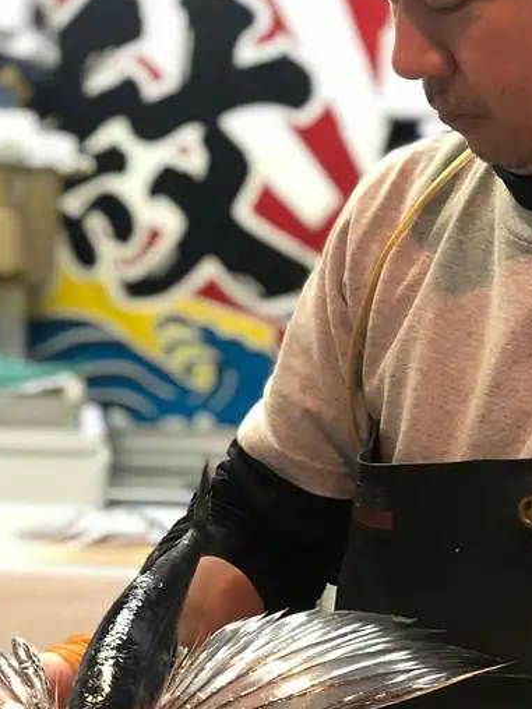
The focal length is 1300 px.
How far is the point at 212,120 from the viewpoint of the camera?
3.62m

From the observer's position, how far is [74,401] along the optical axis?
118 inches

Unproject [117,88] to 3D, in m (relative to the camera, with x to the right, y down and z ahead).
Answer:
(-0.41, -0.73, 3.61)

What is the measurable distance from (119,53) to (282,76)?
0.45 meters

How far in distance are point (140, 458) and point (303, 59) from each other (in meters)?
1.18

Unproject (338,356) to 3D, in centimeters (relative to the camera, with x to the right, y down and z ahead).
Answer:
(6, 0, 116)

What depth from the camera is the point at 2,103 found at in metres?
3.33

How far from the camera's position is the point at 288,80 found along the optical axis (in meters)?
3.60

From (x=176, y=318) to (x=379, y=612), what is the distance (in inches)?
103

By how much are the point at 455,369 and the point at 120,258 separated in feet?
8.77

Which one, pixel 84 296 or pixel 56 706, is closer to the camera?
pixel 56 706

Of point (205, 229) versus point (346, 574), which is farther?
point (205, 229)

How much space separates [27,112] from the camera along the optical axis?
347 centimetres

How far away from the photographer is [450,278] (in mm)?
1072

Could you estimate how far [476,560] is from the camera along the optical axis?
1.01m

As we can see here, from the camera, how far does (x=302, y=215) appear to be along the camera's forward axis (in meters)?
3.62

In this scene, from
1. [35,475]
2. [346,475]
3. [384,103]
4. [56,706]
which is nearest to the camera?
[56,706]

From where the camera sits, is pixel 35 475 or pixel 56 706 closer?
pixel 56 706

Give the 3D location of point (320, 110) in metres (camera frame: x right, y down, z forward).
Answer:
(0.15, -0.68, 3.60)

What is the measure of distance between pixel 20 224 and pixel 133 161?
448 mm

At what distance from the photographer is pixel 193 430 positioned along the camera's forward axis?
11.8 feet

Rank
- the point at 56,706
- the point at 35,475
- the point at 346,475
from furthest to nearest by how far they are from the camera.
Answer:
the point at 35,475 → the point at 346,475 → the point at 56,706

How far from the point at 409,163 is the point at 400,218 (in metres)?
0.06
